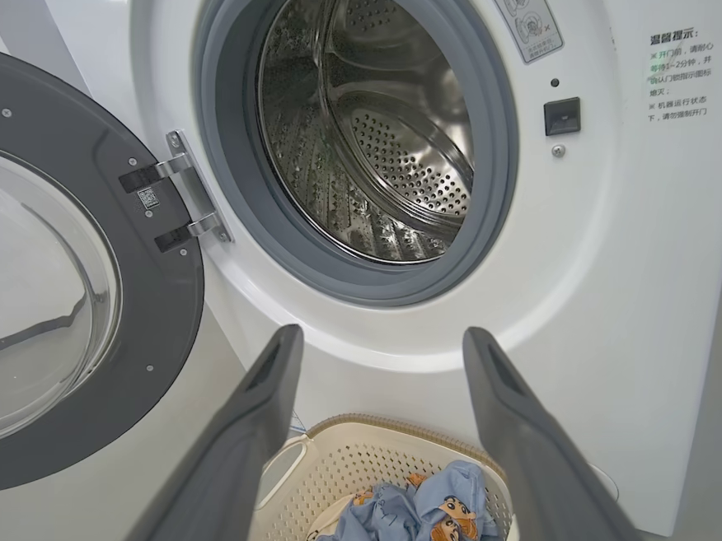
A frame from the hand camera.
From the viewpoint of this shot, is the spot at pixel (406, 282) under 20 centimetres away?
nope
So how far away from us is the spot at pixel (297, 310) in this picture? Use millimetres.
518 millimetres
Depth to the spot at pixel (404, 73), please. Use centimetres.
61.2 centimetres
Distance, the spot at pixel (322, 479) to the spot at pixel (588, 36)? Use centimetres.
53.9 centimetres
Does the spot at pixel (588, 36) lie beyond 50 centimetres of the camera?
nope
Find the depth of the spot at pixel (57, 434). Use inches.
18.1 inches
